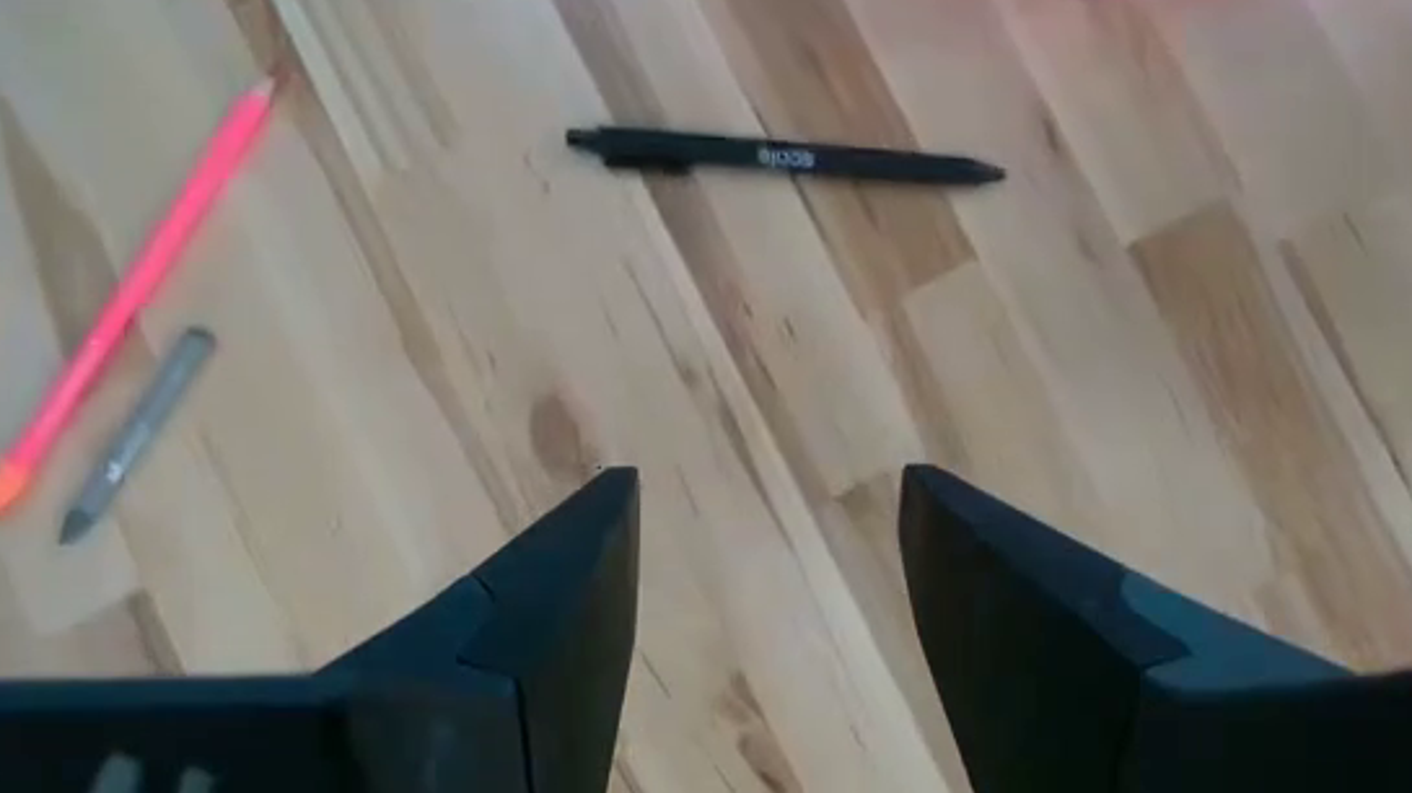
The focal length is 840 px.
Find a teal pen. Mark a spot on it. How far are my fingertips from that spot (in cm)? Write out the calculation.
Where the fingertips would meet: pixel (782, 500), depth ≈ 10.9 cm
Teal pen: pixel (193, 351), depth ≈ 29.1 cm
Forward = object depth - fingertip depth = 29.1 - 10.9 = 18.2 cm
Right of the fingertips ≈ -18.8 cm
Down from the fingertips ≈ -2.1 cm
Distance = sqrt(forward^2 + right^2 + down^2) = sqrt(18.2^2 + (-18.8)^2 + (-2.1)^2) = 26.3 cm
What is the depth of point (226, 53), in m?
0.296
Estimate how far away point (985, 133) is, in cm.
28.1
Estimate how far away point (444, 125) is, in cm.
29.1
